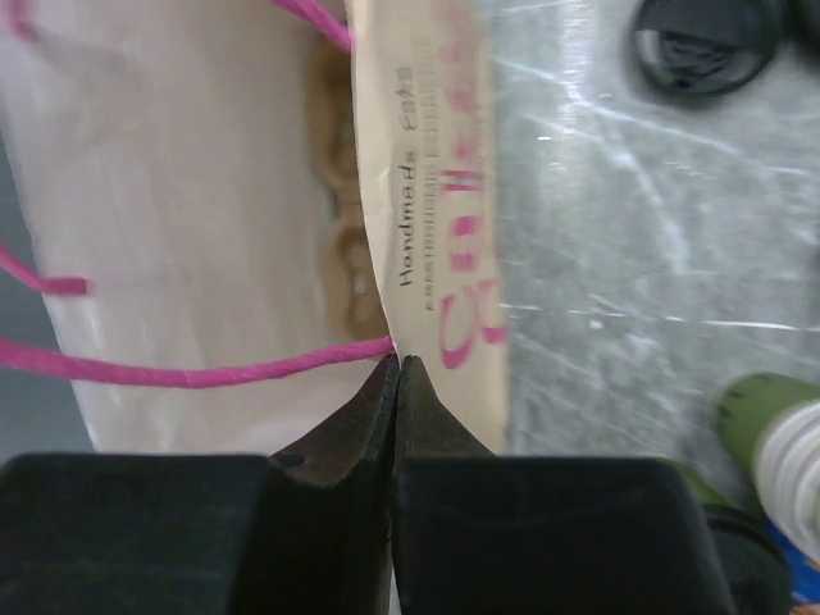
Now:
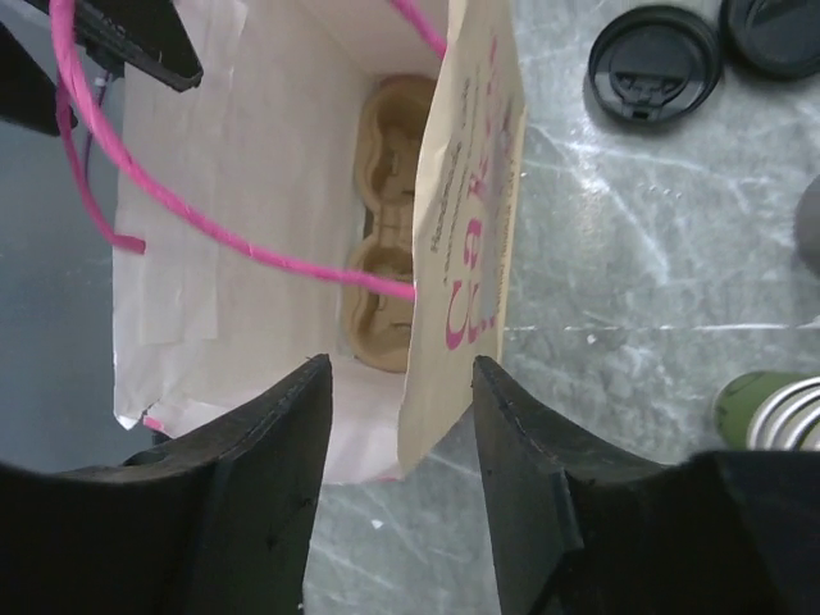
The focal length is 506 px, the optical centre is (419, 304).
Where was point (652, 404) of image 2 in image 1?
[650, 395]
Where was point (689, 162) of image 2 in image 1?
[725, 143]
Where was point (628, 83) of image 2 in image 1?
[674, 46]
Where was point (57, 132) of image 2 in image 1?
moved
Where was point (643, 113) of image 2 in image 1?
[685, 82]
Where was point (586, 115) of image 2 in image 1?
[622, 77]
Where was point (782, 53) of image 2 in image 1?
out of view
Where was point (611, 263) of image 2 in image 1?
[627, 246]
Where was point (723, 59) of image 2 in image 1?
[785, 31]
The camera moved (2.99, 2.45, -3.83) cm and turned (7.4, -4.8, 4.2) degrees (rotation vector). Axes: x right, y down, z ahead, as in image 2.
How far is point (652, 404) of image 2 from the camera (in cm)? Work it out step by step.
In image 1: (650, 395)
Lens distortion: small
Corrected for the turn = (650, 395) rotated by (-7.4, 4.8, -4.2) degrees = (721, 450)
Disparity in x = 721 - 652 = 69 px
Pixels from centre = 721 - 419 = 302 px
Depth = (focal length * move right - pixels from centre * move ahead) / disparity = (506 * 2.99 - 302 * (-3.83)) / 69 = (1512.94 - (-1156.66)) / 69 = 2669.6 / 69 = 38.7 cm
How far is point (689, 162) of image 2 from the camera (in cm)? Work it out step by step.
In image 1: (725, 143)
Lens distortion: small
Corrected for the turn = (725, 143) rotated by (-7.4, 4.8, -4.2) degrees = (763, 182)
Disparity in x = 763 - 689 = 74 px
Pixels from centre = 763 - 419 = 344 px
Depth = (focal length * move right - pixels from centre * move ahead) / disparity = (506 * 2.99 - 344 * (-3.83)) / 74 = (1512.94 - (-1317.52)) / 74 = 2830.46 / 74 = 38.2 cm
